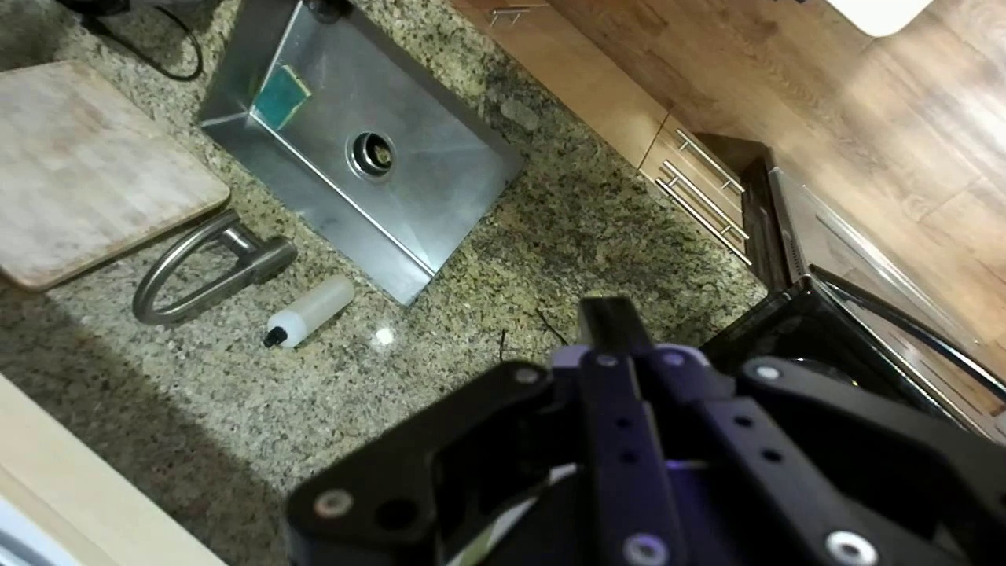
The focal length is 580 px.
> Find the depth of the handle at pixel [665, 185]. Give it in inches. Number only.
35.4
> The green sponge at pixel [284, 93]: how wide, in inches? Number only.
3.0
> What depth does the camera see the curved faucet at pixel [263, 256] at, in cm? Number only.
104.7
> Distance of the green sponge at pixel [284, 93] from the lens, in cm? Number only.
112.2
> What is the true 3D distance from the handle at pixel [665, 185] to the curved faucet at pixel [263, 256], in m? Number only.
0.711
